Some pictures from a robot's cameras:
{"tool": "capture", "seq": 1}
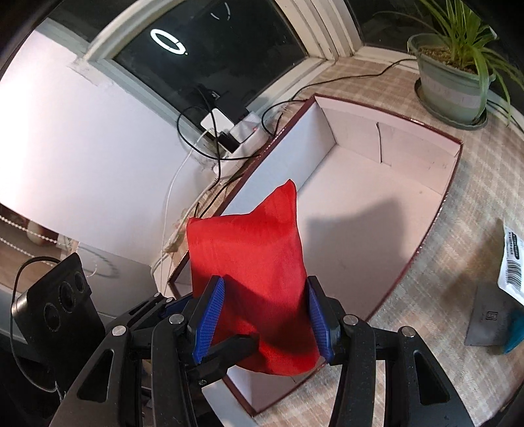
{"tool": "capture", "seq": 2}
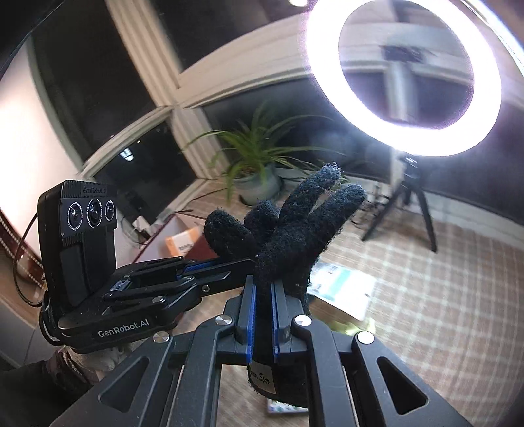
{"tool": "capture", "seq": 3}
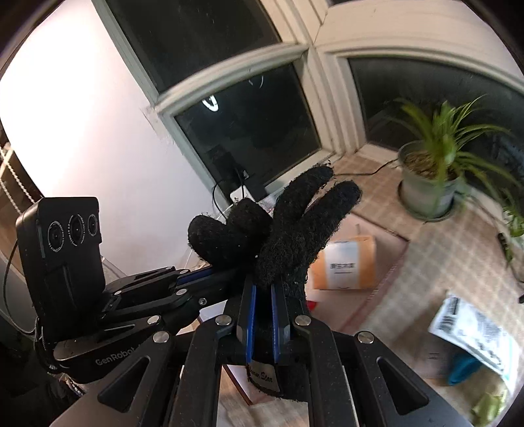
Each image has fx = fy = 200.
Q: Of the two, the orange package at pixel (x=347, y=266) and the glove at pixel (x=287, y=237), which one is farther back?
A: the orange package
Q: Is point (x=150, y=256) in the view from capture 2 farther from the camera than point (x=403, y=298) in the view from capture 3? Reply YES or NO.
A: YES
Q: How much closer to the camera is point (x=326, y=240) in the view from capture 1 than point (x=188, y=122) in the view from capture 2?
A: 16.1 inches
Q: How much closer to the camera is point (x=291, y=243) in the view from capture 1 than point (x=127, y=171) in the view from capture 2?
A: 19.3 inches
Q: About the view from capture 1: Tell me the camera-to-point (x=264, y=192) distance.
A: 9.9 inches
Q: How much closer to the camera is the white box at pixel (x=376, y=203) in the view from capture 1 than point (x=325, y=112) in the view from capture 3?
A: 10.8 inches
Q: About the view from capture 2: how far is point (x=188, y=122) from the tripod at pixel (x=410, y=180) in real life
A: 28.7 inches
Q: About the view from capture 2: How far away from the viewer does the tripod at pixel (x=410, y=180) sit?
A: 10.2 inches
